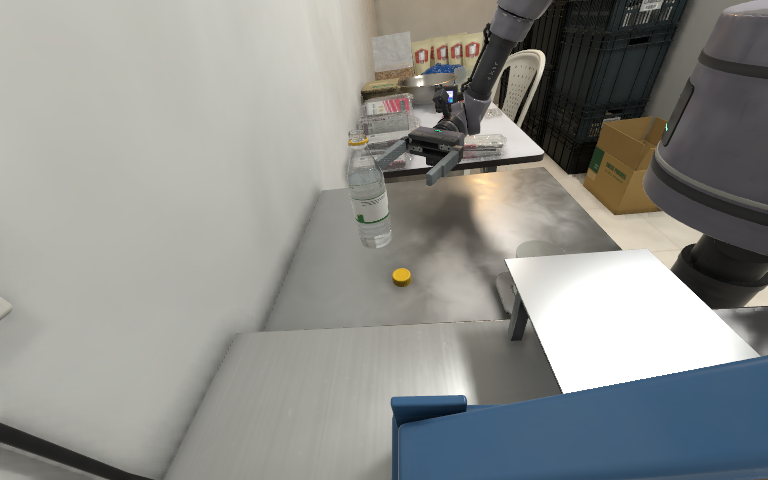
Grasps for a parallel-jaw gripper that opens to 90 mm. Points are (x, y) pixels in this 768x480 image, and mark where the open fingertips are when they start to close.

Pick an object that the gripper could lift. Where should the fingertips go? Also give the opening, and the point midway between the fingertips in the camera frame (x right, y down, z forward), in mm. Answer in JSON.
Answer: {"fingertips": [[385, 281], [417, 277]], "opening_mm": 53, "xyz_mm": [29, 66, 469]}

